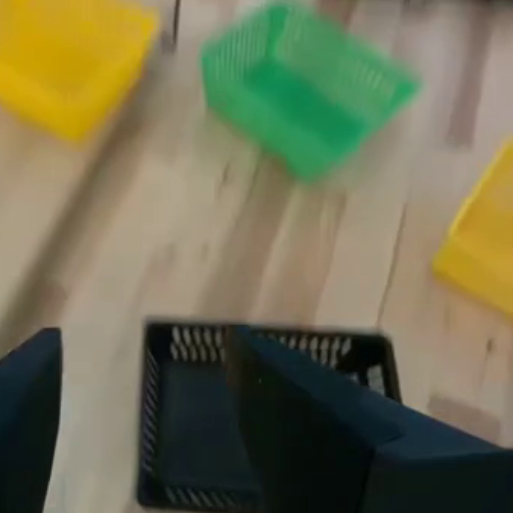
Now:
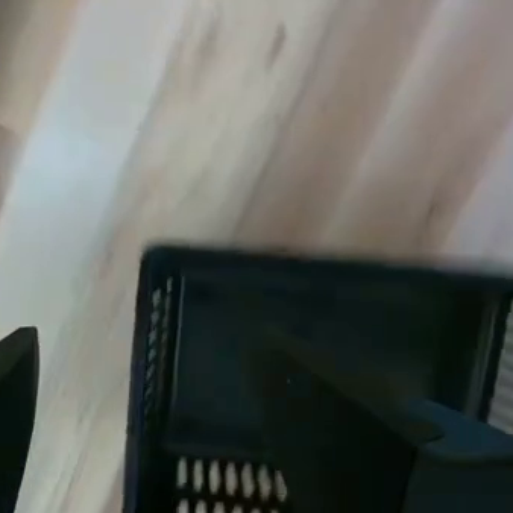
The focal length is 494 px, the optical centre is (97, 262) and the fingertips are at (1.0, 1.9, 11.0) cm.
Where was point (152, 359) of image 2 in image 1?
[152, 410]
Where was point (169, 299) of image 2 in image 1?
[160, 364]
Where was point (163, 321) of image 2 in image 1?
[157, 380]
